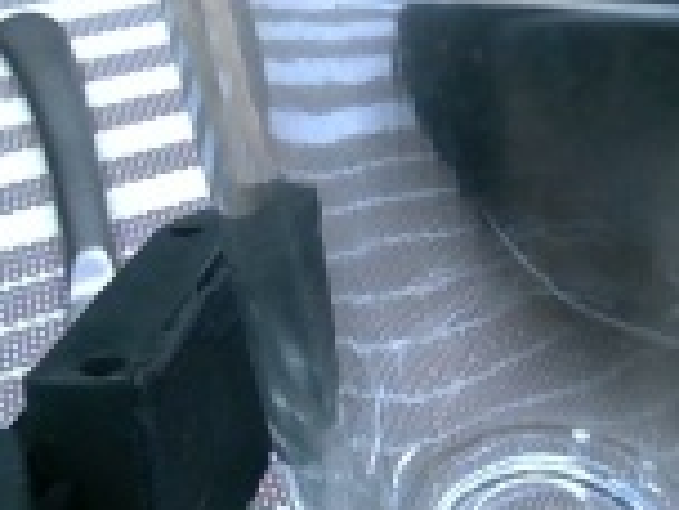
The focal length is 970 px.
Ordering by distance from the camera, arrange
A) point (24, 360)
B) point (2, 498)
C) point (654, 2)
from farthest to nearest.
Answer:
1. point (24, 360)
2. point (2, 498)
3. point (654, 2)

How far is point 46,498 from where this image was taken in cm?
7.5

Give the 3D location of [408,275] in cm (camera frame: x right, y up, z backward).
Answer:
(0.5, -0.1, -6.2)

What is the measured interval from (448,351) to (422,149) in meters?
0.02

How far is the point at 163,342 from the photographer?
0.08m

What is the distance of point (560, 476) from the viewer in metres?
0.07

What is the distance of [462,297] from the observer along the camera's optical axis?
61 millimetres

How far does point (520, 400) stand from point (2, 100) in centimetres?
23.4

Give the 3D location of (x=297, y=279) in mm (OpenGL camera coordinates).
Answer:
(-3, -2, -68)

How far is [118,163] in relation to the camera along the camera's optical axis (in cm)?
25.2

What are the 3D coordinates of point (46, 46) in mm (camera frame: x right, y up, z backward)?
(-80, 58, -280)

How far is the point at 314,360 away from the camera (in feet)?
0.24

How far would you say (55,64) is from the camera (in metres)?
0.28

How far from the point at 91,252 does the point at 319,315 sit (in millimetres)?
166

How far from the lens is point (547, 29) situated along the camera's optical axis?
47 millimetres

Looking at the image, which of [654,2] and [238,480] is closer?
[654,2]

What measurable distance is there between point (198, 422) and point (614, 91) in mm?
47

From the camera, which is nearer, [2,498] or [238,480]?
[2,498]

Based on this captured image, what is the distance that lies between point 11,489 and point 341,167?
1.27 inches

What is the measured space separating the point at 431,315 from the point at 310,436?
21 millimetres

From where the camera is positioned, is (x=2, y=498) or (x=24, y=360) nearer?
(x=2, y=498)

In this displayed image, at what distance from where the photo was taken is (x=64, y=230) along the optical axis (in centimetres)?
23.4

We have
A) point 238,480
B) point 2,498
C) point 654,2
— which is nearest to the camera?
point 654,2
